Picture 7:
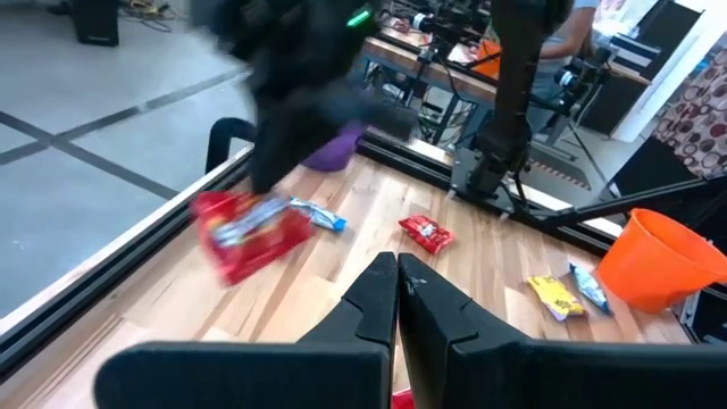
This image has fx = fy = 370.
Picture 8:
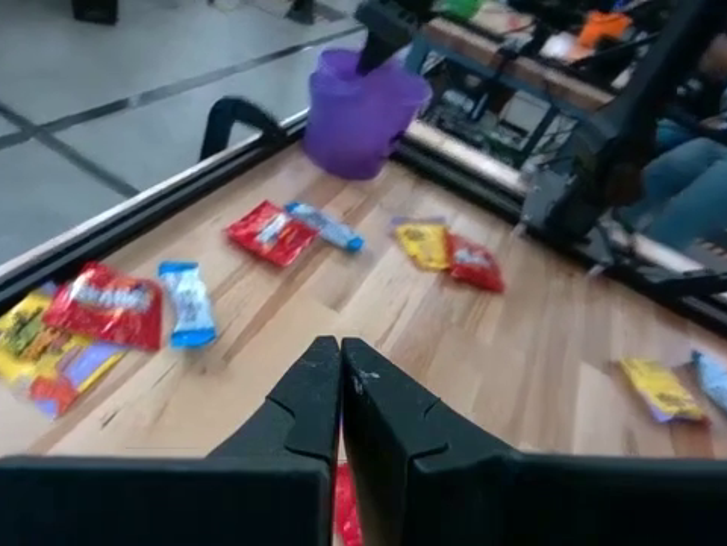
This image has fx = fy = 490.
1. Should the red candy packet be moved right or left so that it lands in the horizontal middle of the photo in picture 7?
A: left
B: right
B
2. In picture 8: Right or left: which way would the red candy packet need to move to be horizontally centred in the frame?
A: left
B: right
A
